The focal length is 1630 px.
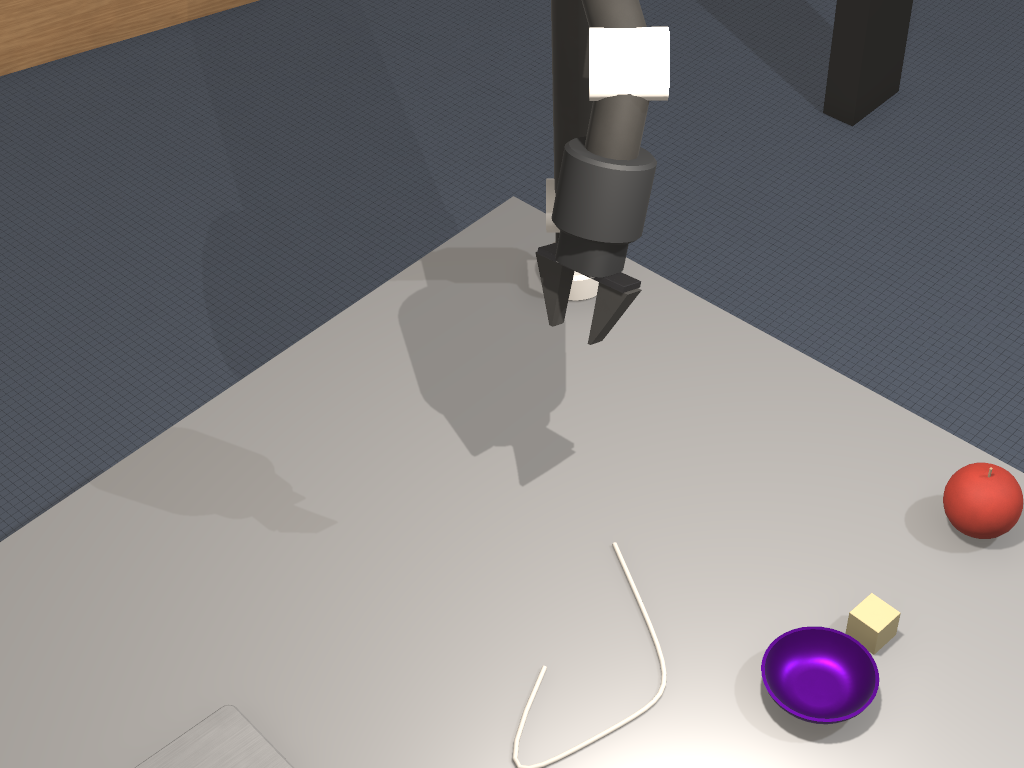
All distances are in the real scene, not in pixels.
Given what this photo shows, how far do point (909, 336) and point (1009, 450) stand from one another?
0.29 meters

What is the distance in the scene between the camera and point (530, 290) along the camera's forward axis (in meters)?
1.75

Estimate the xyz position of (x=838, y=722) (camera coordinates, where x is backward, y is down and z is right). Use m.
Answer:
(-1.318, 0.273, 0.263)

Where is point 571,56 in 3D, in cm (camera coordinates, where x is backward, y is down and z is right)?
(-146.5, -29.4, 5.3)

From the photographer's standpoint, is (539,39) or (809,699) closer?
(809,699)

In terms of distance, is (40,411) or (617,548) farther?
(40,411)

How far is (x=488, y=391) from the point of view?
5.375ft

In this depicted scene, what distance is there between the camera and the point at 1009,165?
309.9 cm

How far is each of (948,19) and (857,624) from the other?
239.6 centimetres

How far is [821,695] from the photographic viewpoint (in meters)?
1.36

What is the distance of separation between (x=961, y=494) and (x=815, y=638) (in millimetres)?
195

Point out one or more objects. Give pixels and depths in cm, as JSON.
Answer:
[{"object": "block", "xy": [873, 623], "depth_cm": 137.7}]

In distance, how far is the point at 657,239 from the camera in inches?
116.79

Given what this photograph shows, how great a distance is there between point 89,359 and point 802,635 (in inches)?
67.35

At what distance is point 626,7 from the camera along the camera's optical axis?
49.03 inches

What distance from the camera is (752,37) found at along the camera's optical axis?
3.45 metres

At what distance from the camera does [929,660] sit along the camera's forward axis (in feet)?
4.54

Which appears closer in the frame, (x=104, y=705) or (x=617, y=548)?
(x=104, y=705)
